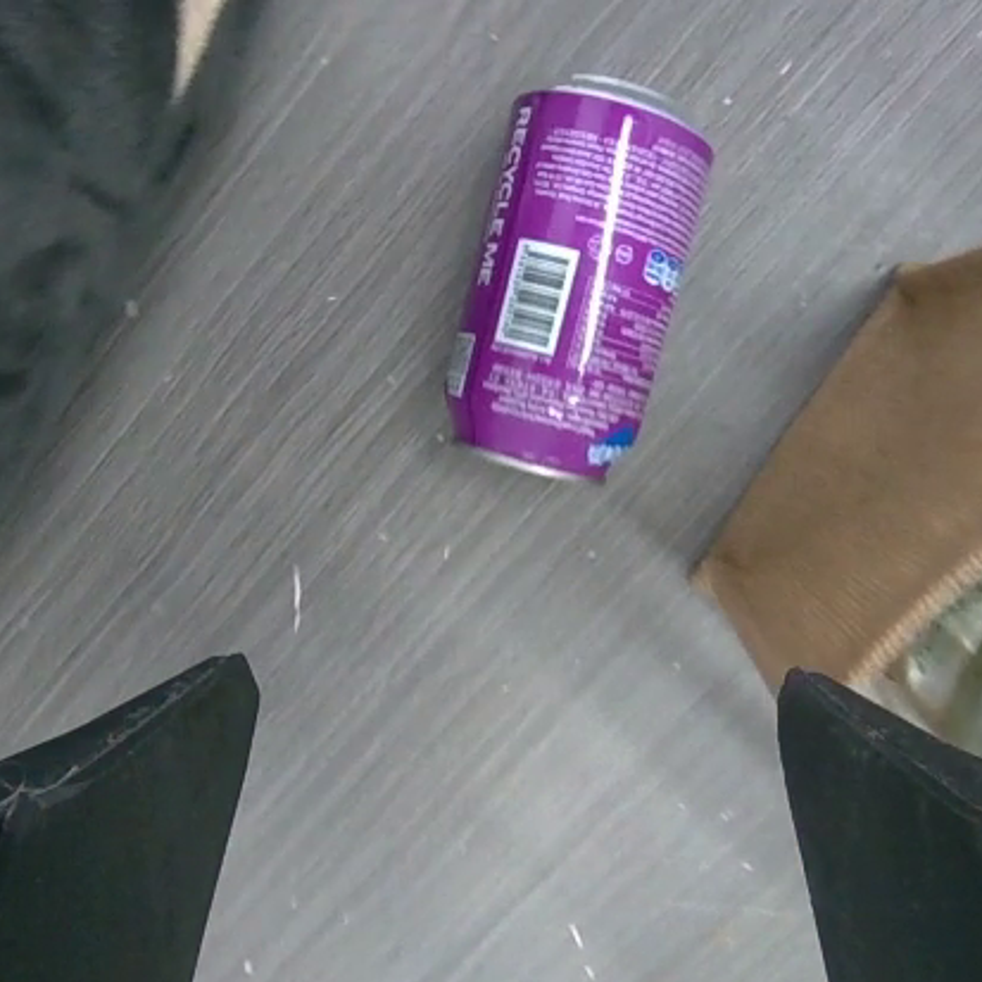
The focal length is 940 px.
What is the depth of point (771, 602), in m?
0.265
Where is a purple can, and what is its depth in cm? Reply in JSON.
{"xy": [605, 167], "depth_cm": 26.0}
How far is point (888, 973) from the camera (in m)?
0.106
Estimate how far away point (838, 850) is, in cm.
12.2
